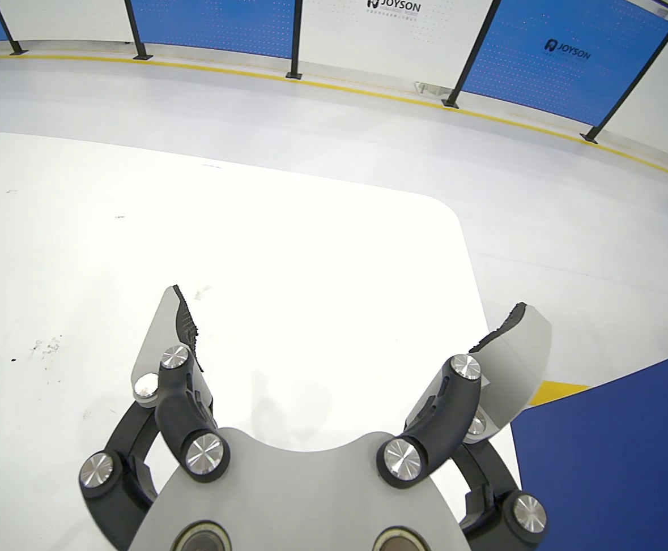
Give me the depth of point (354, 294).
295 mm
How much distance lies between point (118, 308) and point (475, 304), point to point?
366 mm
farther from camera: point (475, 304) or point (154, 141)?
Point (154, 141)
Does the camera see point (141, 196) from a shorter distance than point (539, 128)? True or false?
True
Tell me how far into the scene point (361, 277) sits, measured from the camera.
309 mm
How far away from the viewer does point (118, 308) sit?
246 mm
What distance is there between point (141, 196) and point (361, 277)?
302 mm
